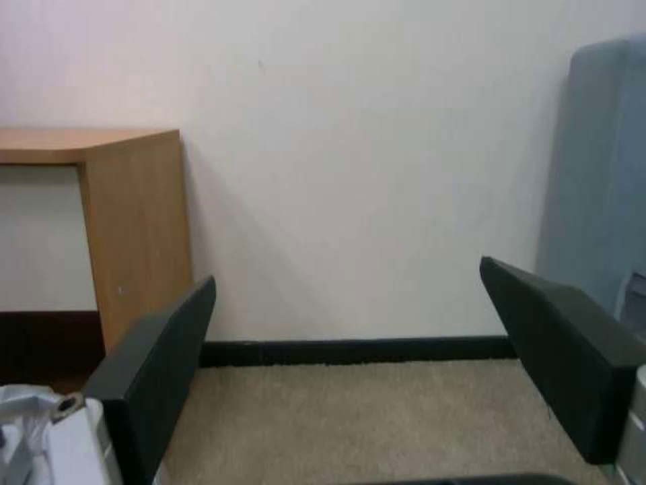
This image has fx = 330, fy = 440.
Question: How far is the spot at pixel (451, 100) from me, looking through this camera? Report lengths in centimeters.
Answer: Roughly 71.2 cm

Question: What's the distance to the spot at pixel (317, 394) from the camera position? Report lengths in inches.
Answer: Roughly 30.1 in

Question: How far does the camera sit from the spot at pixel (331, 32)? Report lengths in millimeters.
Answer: Roughly 673 mm

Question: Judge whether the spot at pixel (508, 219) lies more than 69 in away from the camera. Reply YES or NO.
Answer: NO

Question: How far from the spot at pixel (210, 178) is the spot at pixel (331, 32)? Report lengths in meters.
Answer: Roughly 0.350 m

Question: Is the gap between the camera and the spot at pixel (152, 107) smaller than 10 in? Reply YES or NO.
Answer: NO

